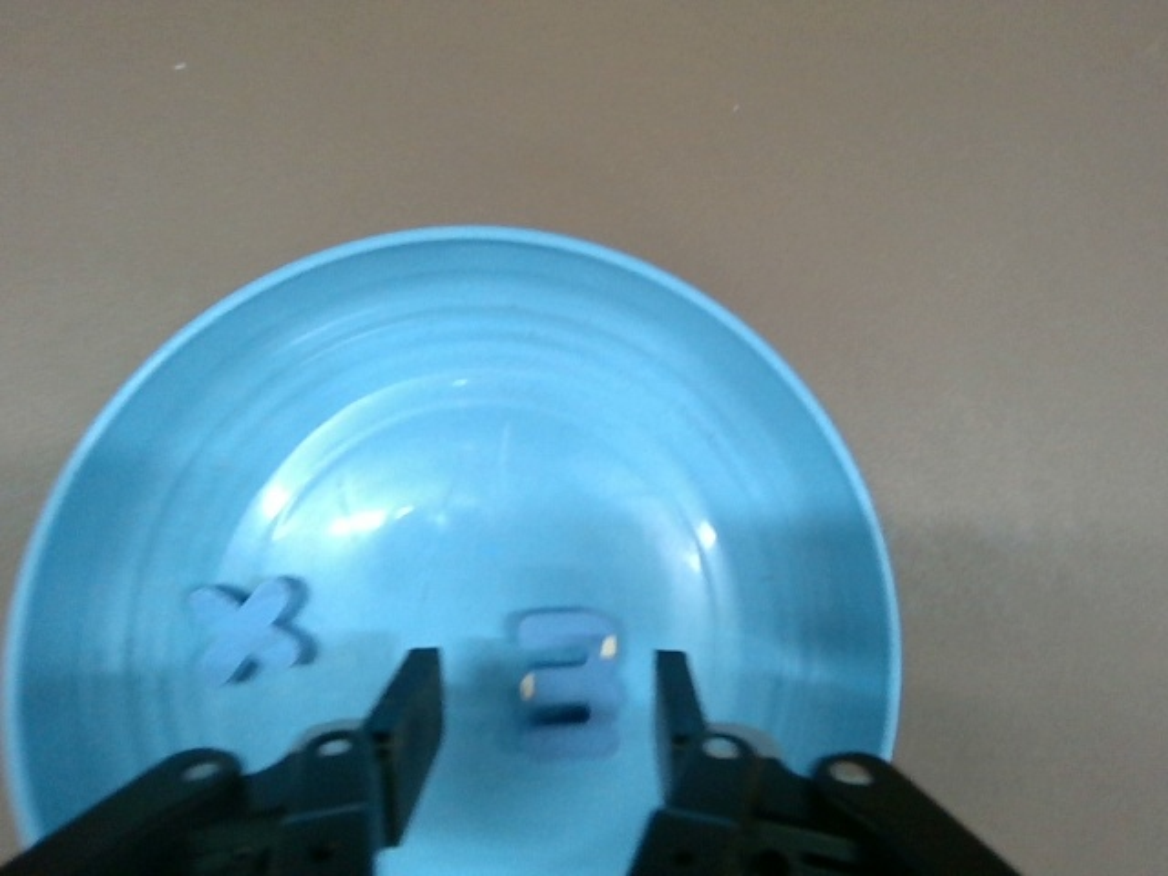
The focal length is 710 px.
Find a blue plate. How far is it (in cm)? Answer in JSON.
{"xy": [458, 365], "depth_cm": 18.3}
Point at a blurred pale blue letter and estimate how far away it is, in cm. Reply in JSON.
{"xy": [568, 681], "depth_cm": 17.7}
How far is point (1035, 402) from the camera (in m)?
0.21
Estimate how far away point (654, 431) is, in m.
0.18
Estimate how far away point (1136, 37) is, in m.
0.22
